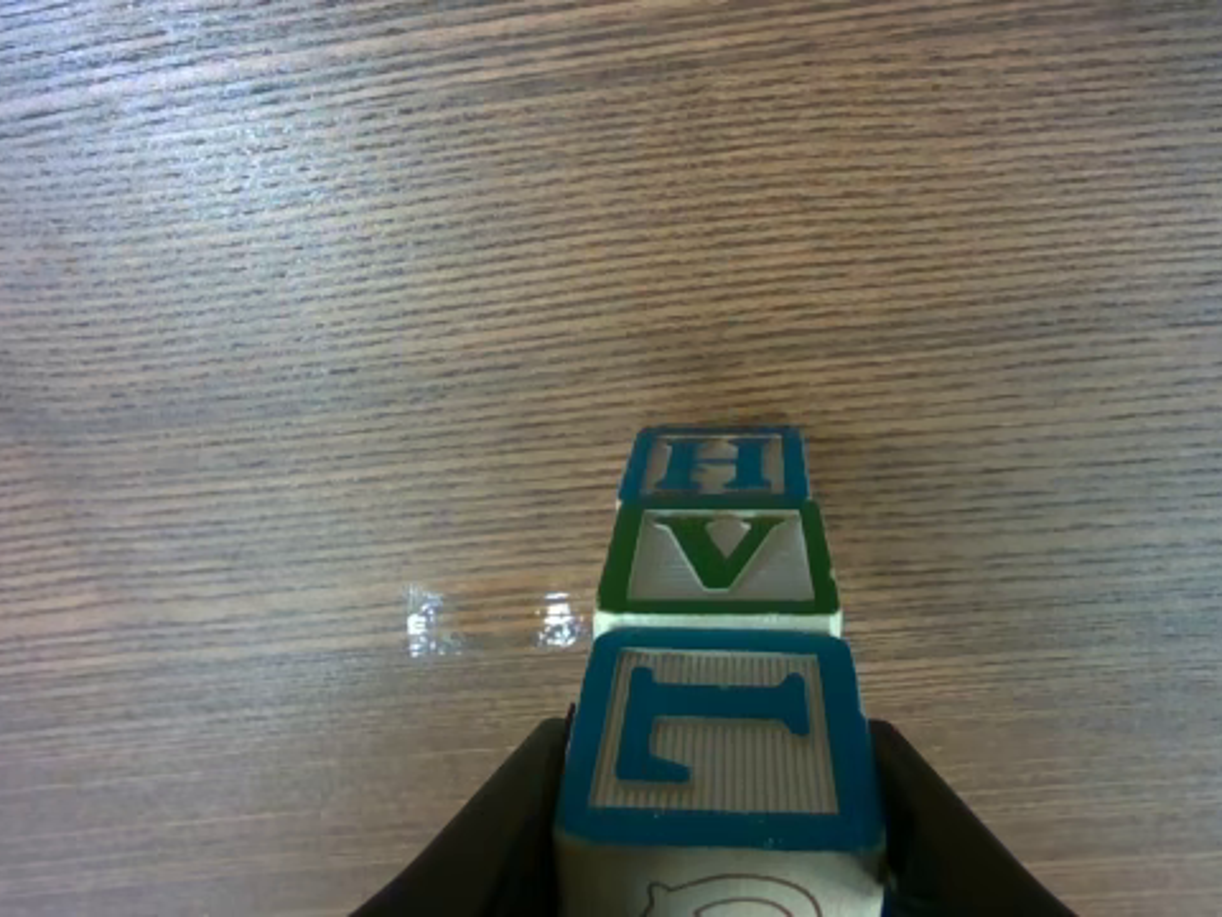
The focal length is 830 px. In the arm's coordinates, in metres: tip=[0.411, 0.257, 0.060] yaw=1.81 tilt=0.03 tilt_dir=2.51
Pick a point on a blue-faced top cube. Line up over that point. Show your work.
Blue-faced top cube: pixel (703, 467)
Where the gripper would land: (713, 494)
Error right in the image ≈ -0.002 m
Error up in the image ≈ 0.016 m
Image right, in the arm's axes = (cos(yaw), sin(yaw)) = (cos(1.81), sin(1.81)) = (-0.237, 0.972)
Image up, in the arm's axes = (-sin(yaw), cos(yaw)) = (-0.972, -0.237)
Move = error right × image right + error up × image up = -0.002 × (-0.237, 0.972) + 0.016 × (-0.972, -0.237) = (-0.015, -0.006) m
Target = tip + move = (0.411, 0.257) + (-0.015, -0.006) = (0.396, 0.251) m
Distance to move = √((-0.015)² + (-0.006)²) = 0.016 m
Lined up before moving (within 0.02 m)? 0.016 < 0.02, so yes
